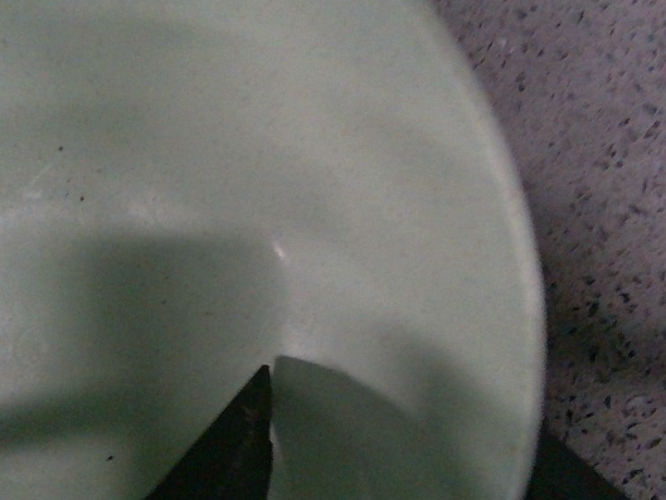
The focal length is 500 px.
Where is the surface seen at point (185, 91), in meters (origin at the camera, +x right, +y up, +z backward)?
(-0.029, 0.032, -0.100)

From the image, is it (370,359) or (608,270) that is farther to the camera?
(608,270)

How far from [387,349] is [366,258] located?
0.016 m

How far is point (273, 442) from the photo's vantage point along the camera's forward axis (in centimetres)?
9.9

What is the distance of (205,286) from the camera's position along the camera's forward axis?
0.106 m

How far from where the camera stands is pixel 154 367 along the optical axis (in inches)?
4.10

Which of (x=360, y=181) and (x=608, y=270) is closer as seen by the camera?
(x=360, y=181)

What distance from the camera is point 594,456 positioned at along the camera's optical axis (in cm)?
10.7

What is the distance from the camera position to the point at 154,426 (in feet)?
0.337

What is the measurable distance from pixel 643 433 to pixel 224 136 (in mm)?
109

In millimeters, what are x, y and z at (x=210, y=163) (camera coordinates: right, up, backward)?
(-26, 18, -105)

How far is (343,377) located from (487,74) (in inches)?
2.94

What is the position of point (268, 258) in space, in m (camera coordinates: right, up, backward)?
(-0.014, -0.002, -0.107)

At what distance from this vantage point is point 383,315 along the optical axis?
89 mm

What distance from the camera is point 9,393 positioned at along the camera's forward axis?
0.336 ft

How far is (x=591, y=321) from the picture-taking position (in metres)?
0.110

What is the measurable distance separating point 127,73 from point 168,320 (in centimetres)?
5.1

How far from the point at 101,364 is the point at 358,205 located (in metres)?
0.064

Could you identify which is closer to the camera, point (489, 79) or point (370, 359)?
point (370, 359)

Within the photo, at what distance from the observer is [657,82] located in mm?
115

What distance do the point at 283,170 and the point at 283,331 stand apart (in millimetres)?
33
